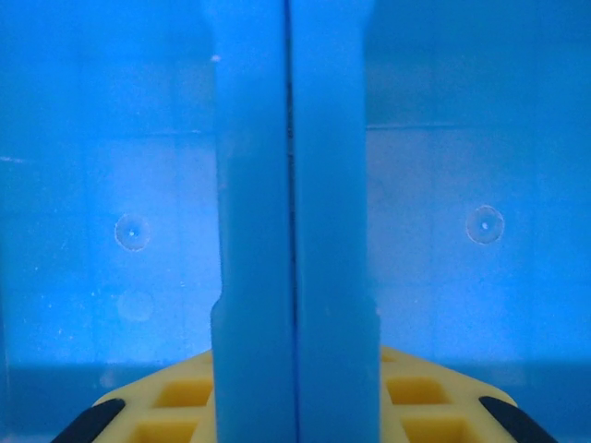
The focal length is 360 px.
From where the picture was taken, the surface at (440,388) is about 2.7 inches away.
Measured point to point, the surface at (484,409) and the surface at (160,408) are 2.1 inches apart.
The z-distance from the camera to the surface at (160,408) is 2.4 inches.
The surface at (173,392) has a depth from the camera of 2.8 inches.
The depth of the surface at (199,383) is 2.8 inches.
